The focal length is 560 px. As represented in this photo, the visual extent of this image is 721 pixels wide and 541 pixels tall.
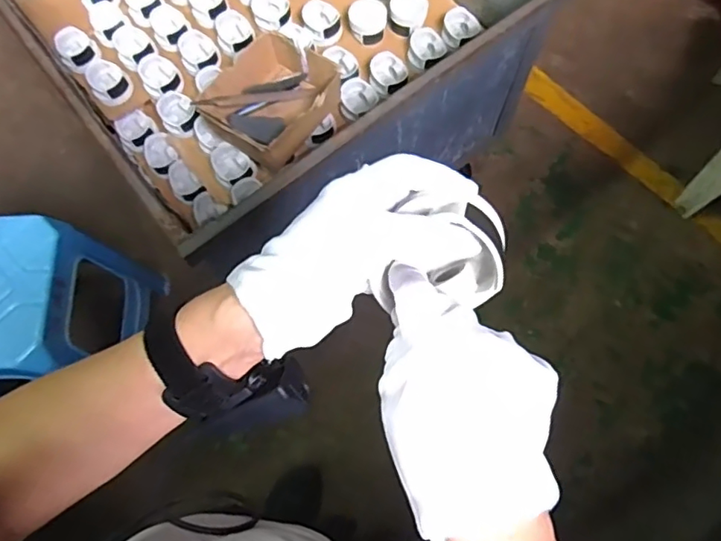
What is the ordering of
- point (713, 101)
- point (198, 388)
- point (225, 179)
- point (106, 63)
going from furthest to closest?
point (713, 101) → point (106, 63) → point (225, 179) → point (198, 388)

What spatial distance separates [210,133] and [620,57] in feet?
4.08

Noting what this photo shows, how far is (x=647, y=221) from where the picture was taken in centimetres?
137.8

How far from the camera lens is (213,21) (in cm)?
112.2

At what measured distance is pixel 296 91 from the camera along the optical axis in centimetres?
101.6

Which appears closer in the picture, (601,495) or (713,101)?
(601,495)

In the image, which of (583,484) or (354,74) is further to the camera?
(583,484)

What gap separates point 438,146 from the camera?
113.6 centimetres

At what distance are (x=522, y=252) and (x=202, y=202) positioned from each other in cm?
86.2

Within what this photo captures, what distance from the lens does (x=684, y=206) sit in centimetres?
142.6

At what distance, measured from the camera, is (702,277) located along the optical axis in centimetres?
137.6

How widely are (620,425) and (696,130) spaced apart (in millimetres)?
830

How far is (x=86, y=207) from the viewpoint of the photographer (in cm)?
154.7

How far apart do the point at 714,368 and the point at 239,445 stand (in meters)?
1.14

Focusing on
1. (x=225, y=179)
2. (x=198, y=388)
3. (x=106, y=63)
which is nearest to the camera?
(x=198, y=388)

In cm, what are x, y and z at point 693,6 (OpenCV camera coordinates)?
(95.4, -75.8, 159.5)

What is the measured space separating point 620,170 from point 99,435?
143.7 centimetres

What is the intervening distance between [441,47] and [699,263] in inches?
33.45

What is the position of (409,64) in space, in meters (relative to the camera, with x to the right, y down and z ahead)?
(0.095, -0.400, 1.080)

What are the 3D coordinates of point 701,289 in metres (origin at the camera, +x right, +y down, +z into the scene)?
(0.847, 0.047, 1.382)

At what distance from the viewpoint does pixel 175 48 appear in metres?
1.10

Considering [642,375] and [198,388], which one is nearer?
[198,388]

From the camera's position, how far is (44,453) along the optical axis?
302 millimetres
